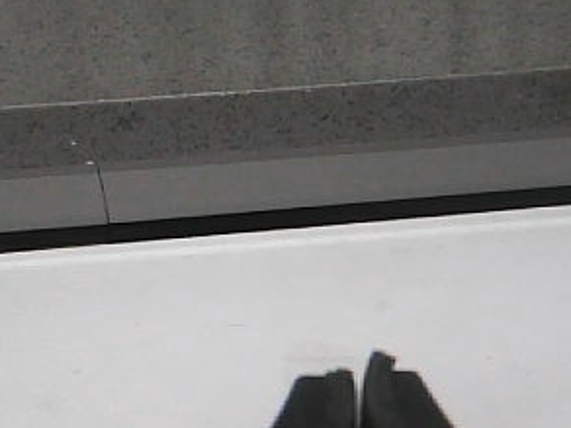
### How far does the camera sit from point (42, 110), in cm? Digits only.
54.5

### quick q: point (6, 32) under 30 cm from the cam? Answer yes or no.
No

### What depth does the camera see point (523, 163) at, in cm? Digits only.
58.1

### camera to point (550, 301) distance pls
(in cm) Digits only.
51.1

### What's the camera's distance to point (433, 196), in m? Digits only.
0.591

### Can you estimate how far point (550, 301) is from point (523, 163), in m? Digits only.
0.106

